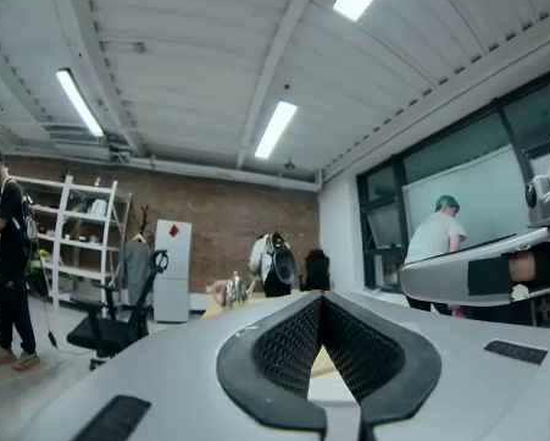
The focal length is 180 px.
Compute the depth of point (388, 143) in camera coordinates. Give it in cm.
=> The camera is 219.6 cm from point (388, 143).
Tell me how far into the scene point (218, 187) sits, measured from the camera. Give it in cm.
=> I'd estimate 364.4 cm.
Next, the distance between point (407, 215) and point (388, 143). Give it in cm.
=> It's about 113.1 cm.
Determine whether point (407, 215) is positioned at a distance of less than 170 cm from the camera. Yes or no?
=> no
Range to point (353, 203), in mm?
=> That's 3163 mm.
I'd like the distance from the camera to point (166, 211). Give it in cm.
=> Roughly 331.0 cm.
